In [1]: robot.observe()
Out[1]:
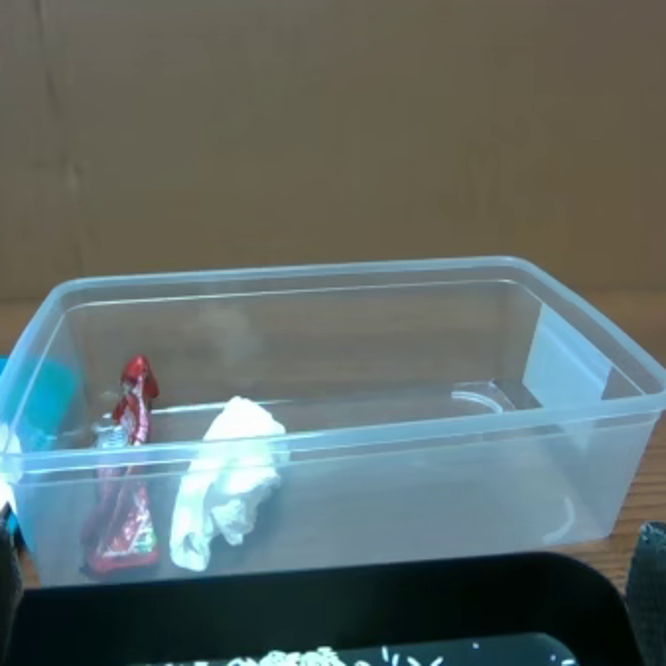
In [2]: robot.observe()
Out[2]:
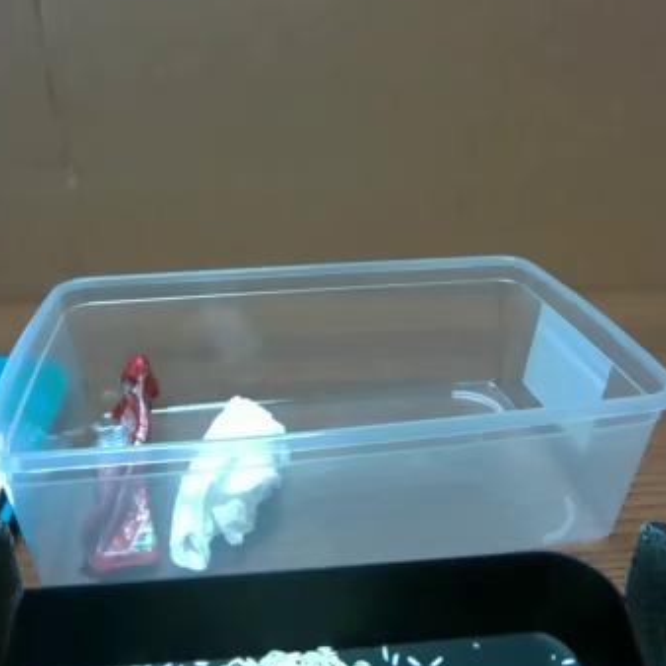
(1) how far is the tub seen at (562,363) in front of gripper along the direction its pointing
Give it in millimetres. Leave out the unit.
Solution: 280
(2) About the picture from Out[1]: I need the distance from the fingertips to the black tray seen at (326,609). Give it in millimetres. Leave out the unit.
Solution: 201
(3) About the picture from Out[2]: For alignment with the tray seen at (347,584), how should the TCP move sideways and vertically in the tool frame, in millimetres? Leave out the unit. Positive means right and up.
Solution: (11, -144)
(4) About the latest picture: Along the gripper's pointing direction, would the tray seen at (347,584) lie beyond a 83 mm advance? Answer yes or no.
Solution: yes
